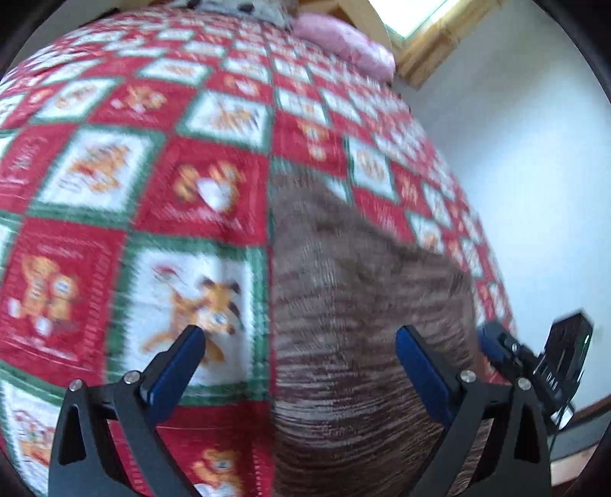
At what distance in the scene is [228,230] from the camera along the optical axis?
5.73 inches

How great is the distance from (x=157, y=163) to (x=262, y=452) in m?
0.199

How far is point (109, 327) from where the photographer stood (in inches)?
3.39

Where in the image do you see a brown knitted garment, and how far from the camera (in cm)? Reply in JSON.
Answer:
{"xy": [355, 329], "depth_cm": 11.8}

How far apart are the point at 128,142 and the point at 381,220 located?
25.5 cm

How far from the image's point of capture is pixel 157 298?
0.350 ft

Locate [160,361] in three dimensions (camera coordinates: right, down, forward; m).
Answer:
(-0.053, 0.039, 0.072)

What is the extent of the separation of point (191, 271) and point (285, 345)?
0.066m

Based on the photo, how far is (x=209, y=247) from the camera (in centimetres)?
13.4

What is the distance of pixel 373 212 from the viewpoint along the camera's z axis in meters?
0.239

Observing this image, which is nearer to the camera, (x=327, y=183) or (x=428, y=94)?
(x=327, y=183)

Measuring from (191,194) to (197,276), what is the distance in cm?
6.0

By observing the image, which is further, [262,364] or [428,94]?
[428,94]

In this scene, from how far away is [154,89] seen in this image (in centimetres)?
16.0

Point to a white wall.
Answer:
(527,161)

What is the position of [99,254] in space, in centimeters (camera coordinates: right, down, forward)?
(-11.3, -0.4, 9.7)

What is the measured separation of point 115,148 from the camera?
12.1 cm

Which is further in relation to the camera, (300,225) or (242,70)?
(242,70)

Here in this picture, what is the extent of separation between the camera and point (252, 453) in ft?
0.300
